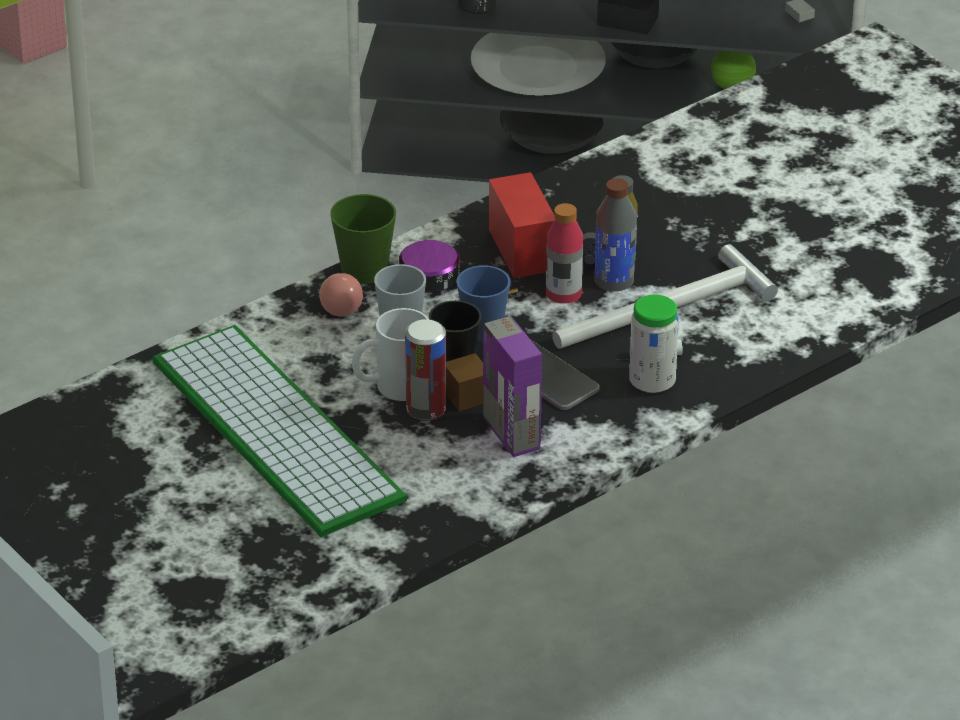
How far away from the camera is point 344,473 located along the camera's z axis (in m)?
4.43

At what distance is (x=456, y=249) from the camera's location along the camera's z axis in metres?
4.85

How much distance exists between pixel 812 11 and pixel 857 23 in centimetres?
16.0

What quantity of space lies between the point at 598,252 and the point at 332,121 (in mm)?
1627

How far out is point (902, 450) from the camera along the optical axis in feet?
18.17

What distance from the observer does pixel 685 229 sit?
16.034ft

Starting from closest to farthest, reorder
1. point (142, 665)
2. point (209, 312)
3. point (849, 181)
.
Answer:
point (142, 665), point (849, 181), point (209, 312)

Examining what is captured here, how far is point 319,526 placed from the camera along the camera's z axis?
14.273 feet

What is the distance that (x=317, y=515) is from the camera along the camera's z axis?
4363 mm

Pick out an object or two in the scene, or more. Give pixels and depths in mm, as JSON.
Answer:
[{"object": "box", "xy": [512, 386], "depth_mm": 4414}, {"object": "keyboard", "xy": [279, 430], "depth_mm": 4501}]

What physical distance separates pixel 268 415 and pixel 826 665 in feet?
3.54

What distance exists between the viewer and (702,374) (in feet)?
15.16

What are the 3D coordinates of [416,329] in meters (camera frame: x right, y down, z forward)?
(-0.083, -0.040, 4.479)

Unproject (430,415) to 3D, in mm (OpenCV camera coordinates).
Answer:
(-65, 73, 4533)

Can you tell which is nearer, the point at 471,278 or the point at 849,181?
the point at 471,278

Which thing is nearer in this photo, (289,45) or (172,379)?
(172,379)

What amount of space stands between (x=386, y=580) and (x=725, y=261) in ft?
2.64

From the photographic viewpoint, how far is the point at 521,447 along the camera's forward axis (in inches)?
176.28
